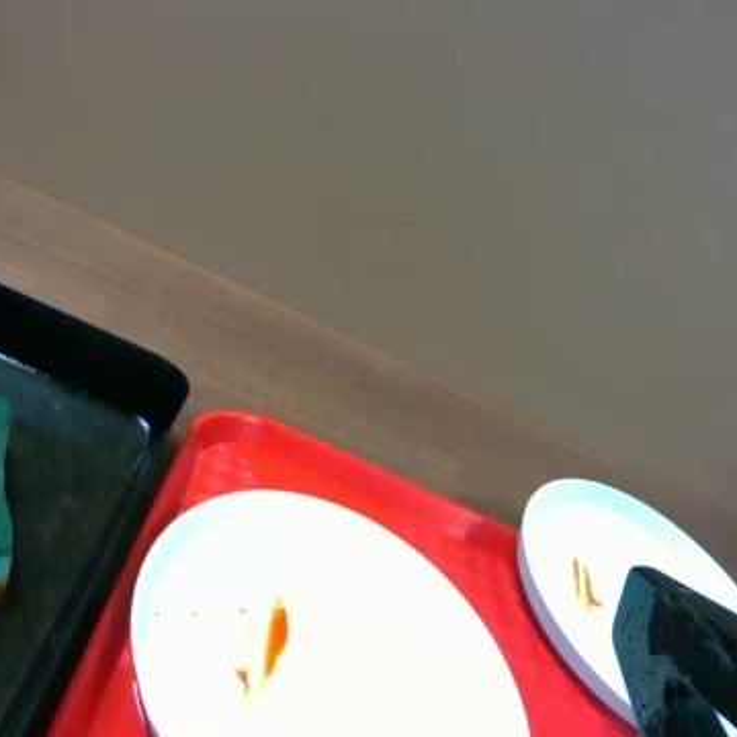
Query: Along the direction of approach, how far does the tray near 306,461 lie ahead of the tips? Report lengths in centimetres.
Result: 28.6
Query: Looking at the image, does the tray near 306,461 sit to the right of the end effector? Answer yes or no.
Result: yes
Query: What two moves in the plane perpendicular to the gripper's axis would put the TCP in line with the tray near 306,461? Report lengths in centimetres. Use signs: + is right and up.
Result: 1.3, -16.8
